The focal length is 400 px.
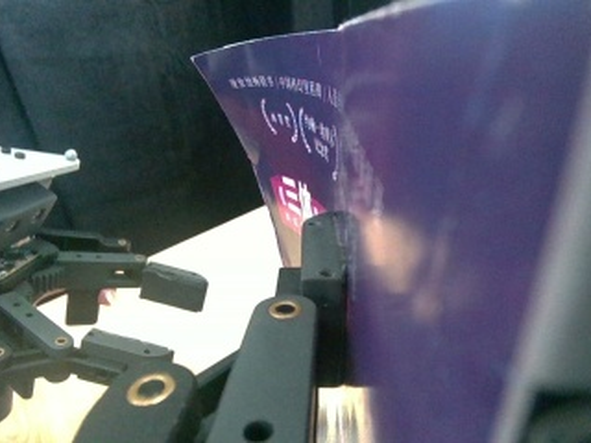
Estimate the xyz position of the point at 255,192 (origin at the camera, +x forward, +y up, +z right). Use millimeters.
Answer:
(1526, 108, -146)

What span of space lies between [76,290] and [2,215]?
71mm

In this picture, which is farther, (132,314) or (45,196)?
(132,314)

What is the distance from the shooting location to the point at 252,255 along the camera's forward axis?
0.521 metres

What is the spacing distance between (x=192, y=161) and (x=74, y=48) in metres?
0.430

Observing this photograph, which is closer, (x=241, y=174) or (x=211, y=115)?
(x=211, y=115)

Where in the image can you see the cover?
(446, 185)

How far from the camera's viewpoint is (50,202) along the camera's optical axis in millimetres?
224

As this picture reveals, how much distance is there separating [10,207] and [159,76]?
3.528 feet

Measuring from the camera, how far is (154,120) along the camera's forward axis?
47.13 inches

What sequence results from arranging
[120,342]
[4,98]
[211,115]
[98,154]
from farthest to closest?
[211,115], [98,154], [4,98], [120,342]

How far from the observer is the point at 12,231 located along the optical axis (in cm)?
20.9

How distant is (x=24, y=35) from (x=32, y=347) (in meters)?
1.081

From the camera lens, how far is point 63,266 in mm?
240

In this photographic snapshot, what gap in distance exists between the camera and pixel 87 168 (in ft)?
3.745

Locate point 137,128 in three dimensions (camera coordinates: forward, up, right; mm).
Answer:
(1177, 268, -451)

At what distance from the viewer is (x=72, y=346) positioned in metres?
0.184

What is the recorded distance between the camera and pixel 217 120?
1.322 metres
